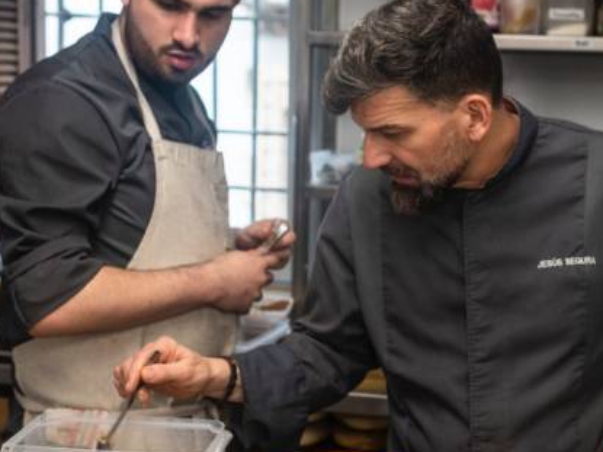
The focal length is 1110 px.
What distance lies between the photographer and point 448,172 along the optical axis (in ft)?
5.69

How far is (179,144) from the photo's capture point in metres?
2.04

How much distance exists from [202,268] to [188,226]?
0.09 m

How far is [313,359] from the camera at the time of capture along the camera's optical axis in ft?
6.24

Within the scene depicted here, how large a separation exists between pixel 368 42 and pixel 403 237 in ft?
1.26

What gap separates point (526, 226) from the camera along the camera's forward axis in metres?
1.82

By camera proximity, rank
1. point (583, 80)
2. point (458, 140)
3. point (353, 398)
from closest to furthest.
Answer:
point (458, 140) < point (353, 398) < point (583, 80)

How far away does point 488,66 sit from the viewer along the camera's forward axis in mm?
1697

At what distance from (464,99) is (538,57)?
4.75 feet

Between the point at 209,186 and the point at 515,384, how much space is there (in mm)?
694

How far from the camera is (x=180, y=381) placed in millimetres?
1701

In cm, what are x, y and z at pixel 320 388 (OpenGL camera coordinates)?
(3, -28, -188)

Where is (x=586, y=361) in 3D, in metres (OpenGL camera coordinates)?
(0.46, -0.22, -1.80)

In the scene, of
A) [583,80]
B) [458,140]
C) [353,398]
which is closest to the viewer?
[458,140]

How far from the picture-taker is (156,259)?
1981mm

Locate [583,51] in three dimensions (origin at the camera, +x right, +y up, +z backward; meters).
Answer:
(0.69, 0.43, -2.71)

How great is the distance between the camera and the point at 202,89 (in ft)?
11.2

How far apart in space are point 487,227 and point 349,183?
270 mm

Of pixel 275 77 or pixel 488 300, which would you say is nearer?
pixel 488 300

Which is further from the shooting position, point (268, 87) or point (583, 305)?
point (268, 87)

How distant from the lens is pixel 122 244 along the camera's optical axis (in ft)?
6.43

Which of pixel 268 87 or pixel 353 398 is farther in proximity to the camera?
pixel 268 87

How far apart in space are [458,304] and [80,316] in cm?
63
